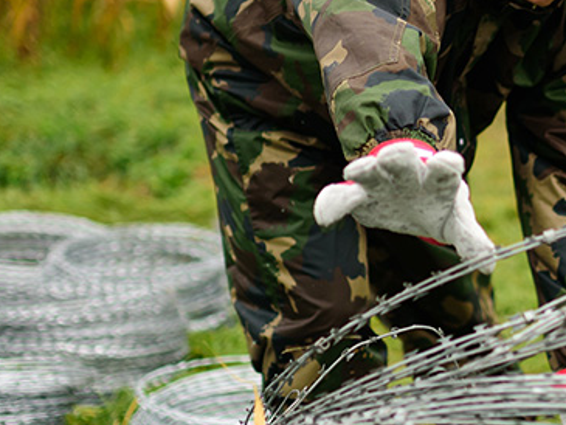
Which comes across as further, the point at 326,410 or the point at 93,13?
the point at 93,13

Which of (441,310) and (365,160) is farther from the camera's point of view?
(441,310)

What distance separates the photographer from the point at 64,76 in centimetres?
837

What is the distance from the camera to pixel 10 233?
5790 millimetres

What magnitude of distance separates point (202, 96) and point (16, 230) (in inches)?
115

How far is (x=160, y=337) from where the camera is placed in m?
4.49

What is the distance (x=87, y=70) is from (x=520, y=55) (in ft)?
20.7

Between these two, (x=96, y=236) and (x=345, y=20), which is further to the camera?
(x=96, y=236)

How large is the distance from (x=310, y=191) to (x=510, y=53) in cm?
59

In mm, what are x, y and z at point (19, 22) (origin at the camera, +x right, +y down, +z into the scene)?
(-1898, -1377, 8452)

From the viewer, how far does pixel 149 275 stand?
16.2 ft

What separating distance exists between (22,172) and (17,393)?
3.27 metres

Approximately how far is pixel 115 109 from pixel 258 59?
508 centimetres

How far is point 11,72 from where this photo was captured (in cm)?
835

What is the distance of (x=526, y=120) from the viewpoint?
9.27ft

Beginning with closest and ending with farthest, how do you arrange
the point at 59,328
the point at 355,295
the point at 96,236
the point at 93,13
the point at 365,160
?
1. the point at 365,160
2. the point at 355,295
3. the point at 59,328
4. the point at 96,236
5. the point at 93,13

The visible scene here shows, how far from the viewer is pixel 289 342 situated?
2.81 meters

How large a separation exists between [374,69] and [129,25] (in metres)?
7.04

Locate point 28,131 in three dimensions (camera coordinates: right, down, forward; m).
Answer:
(-1.58, -0.51, 7.28)

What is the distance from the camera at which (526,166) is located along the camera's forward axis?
2.86 m

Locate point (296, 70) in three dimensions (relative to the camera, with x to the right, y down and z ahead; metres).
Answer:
(0.03, -0.33, 2.63)

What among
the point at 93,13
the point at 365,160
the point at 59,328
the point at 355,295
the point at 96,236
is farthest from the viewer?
the point at 93,13

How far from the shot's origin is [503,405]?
5.90 ft
